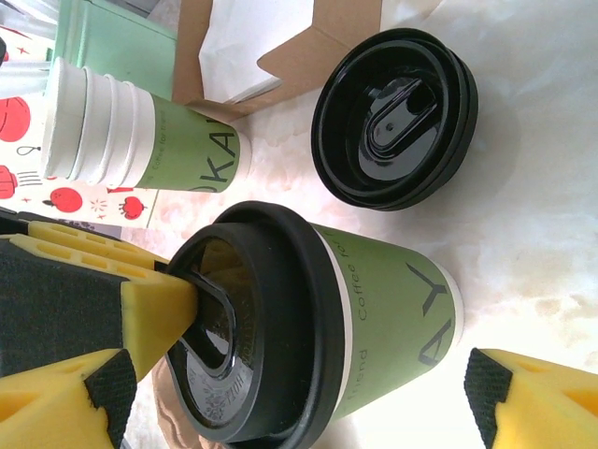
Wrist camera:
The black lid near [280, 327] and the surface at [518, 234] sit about 12 centimetres from each other.
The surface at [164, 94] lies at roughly 36 centimetres from the camera.
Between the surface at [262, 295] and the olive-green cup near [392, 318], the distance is 5 centimetres.
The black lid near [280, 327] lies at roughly 10 centimetres from the camera.
